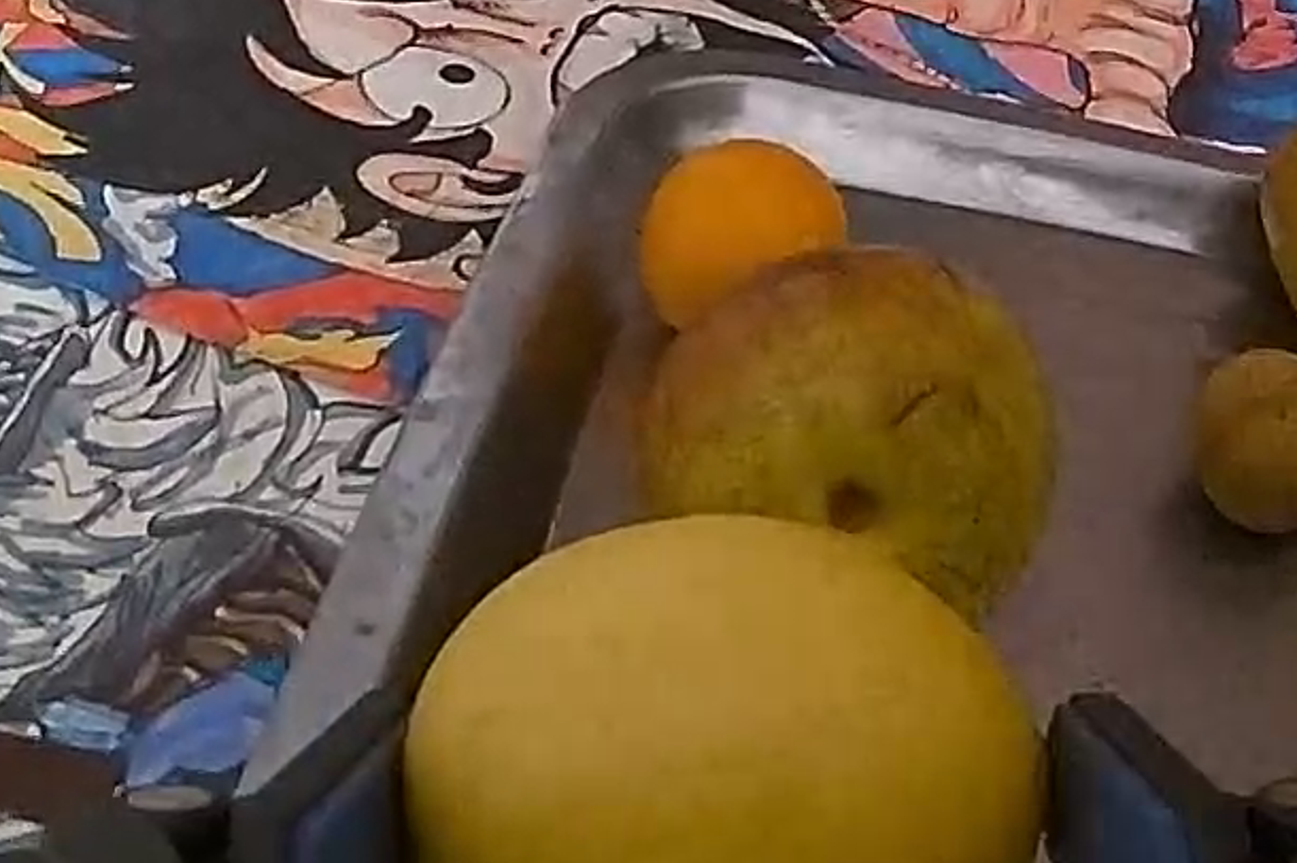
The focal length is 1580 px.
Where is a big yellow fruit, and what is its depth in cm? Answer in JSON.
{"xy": [719, 781], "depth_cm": 11.4}
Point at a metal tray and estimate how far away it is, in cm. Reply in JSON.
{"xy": [1121, 243], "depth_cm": 29.2}
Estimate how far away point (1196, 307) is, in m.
0.279
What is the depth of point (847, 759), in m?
0.116
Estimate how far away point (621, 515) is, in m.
0.212
